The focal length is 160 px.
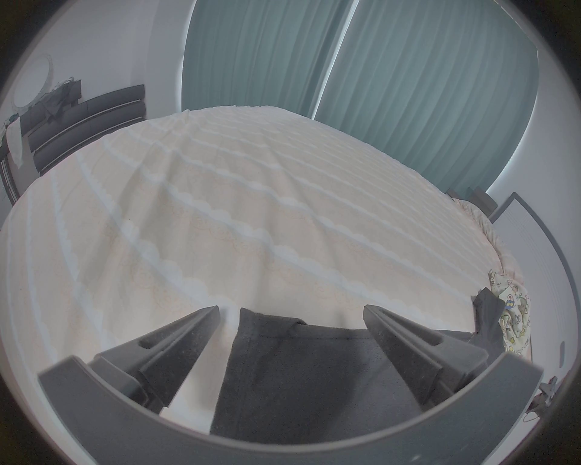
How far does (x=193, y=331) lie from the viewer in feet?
0.201

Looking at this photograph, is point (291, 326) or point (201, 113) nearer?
point (291, 326)

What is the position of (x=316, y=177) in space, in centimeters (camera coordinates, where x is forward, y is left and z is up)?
(28.8, -5.0, 10.4)

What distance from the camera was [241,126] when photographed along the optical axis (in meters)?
0.410

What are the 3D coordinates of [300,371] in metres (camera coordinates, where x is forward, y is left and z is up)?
(0.084, -0.007, -0.093)

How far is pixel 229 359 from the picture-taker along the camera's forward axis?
0.259 ft

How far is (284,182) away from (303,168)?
8.3 cm

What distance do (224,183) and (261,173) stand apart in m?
0.067

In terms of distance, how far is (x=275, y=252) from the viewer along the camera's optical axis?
0.154 m

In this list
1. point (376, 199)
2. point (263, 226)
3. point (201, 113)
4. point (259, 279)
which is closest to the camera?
point (259, 279)

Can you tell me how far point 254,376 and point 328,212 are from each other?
20.6 cm

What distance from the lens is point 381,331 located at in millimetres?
67

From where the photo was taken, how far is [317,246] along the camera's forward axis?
0.174 metres

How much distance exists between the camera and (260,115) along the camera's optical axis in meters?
0.582

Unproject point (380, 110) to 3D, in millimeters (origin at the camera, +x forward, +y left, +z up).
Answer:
(911, -694, 931)

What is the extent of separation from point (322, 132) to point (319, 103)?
27.47 inches

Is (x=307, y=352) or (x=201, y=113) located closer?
(x=307, y=352)

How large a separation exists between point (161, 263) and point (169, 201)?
83mm

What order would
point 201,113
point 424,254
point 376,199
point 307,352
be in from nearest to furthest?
point 307,352, point 424,254, point 376,199, point 201,113

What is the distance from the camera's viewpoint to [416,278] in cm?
18.5

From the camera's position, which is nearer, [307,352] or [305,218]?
[307,352]

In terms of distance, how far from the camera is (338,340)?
0.105 meters

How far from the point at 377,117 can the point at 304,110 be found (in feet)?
1.935
